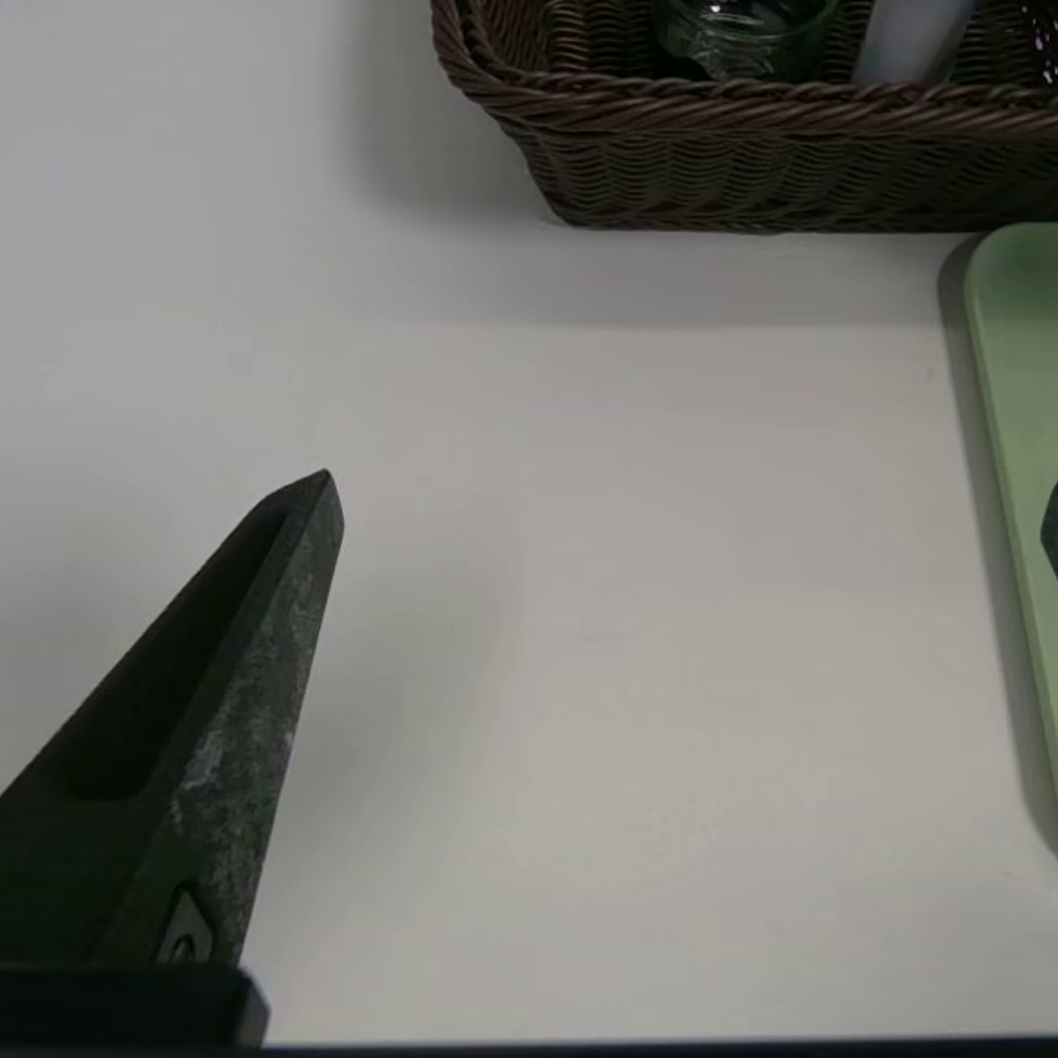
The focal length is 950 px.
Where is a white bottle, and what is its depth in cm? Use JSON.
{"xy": [917, 41], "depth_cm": 35.6}
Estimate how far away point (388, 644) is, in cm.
32.4
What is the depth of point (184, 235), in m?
0.390
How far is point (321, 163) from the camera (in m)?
0.408
